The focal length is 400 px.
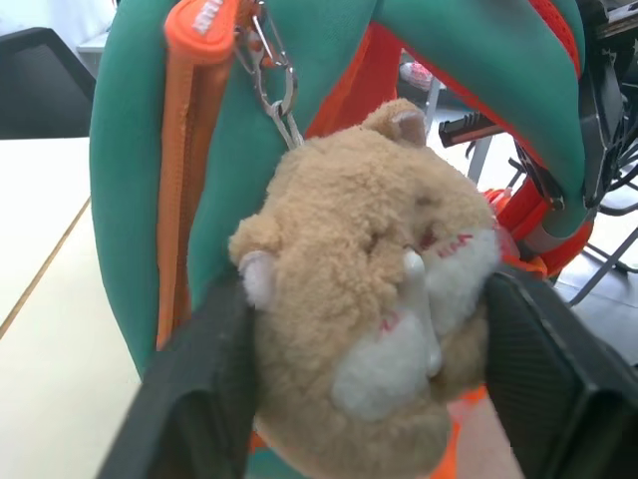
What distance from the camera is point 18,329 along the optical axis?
0.297 meters

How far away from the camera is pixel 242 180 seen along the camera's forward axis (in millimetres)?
89

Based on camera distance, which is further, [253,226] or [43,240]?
[43,240]

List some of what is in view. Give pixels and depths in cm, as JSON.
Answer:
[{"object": "plush cat charm", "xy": [374, 290], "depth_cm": 7.3}]

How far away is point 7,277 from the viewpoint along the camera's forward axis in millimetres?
338

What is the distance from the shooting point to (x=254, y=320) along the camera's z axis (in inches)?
2.92

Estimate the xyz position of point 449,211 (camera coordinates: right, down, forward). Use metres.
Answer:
(0.028, -0.006, 0.083)

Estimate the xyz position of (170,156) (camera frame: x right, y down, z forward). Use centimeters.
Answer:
(-3.3, -1.9, 8.7)

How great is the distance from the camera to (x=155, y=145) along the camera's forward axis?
0.287ft

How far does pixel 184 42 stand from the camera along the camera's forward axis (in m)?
0.073

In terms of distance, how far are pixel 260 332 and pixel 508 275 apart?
0.051 meters

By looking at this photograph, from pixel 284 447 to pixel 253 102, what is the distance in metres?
0.072

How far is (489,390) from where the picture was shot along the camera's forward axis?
8.3 centimetres

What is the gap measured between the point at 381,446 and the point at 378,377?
0.048 ft

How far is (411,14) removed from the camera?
0.100m

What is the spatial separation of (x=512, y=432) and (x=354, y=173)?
0.060m

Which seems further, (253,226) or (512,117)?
(512,117)

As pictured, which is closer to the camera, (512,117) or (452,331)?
(452,331)
